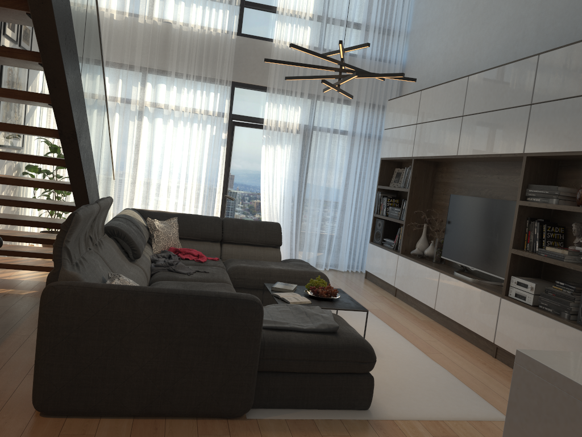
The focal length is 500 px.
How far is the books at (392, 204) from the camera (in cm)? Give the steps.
Endpoints: (387, 196), (387, 216)
Actual span ≈ 26.3 cm
Apparent span = 216 − 196 = 20 px
Depth = focal length × actual span / apparent span = 500 × 26.3 / 20 = 657.5 cm
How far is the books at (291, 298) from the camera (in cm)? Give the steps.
Endpoints: (272, 293), (311, 303)
Actual span ≈ 31.0 cm
Apparent span = √((311 − 272)² + (303 − 293)²) = 40 px
Depth = focal length × actual span / apparent span = 500 × 31.0 / 40 = 387.5 cm
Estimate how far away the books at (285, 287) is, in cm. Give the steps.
Endpoints: (272, 285), (295, 289)
Actual span ≈ 19.7 cm
Apparent span = √((295 − 272)² + (289 − 285)²) = 23 px
Depth = focal length × actual span / apparent span = 500 × 19.7 / 23 = 428.3 cm
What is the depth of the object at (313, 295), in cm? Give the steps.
Endpoints: (305, 292), (340, 296)
Actual span ≈ 28.7 cm
Apparent span = √((340 − 305)² + (296 − 292)²) = 35 px
Depth = focal length × actual span / apparent span = 500 × 28.7 / 35 = 410.0 cm
